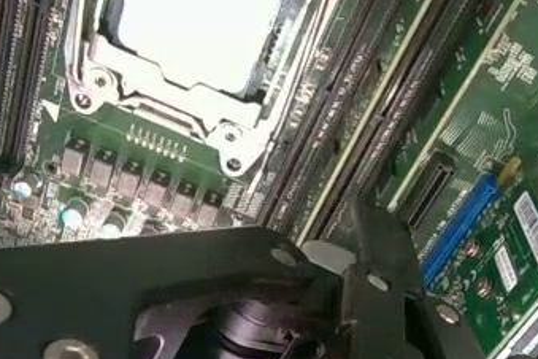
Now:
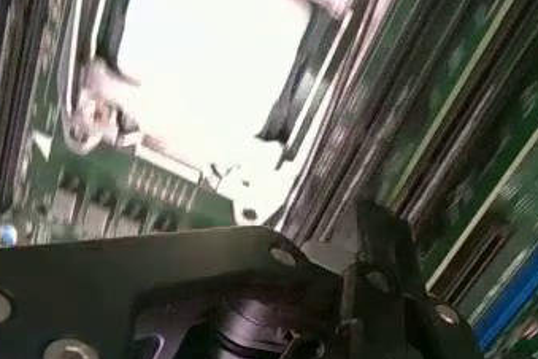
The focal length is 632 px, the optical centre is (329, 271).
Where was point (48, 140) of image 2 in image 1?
[56, 106]
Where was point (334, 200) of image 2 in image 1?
[305, 149]
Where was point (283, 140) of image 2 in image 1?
[260, 100]
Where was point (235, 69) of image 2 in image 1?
[218, 39]
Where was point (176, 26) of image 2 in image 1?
[168, 4]
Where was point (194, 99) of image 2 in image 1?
[184, 66]
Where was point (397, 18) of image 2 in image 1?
out of view
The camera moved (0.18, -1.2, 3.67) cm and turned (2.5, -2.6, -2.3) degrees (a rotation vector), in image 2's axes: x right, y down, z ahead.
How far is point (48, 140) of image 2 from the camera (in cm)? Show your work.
Same point in image 1: (56, 106)
Lens distortion: small
With the camera's turn undone = (56, 106) rotated by (-2.5, 2.6, 2.3) degrees = (98, 128)
Shift in x = 98 - 48 = 50 px
Pixels from centre = 98 - 329 = -231 px
Depth = (focal length * move right - pixels from centre * move ahead) / shift = (632 * 0.18 - (-231) * 3.67) / 50 = (113.76 - (-847.77)) / 50 = 961.53 / 50 = 19.2 cm
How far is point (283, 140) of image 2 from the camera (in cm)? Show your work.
Same point in image 1: (260, 100)
Lens distortion: small
With the camera's turn undone = (260, 100) rotated by (-2.5, 2.6, 2.3) degrees = (296, 128)
Shift in x = 296 - 283 = 13 px
Pixels from centre = 296 - 329 = -33 px
Depth = (focal length * move right - pixels from centre * move ahead) / shift = (632 * 0.18 - (-33) * 3.67) / 13 = (113.76 - (-121.11)) / 13 = 234.87 / 13 = 18.1 cm
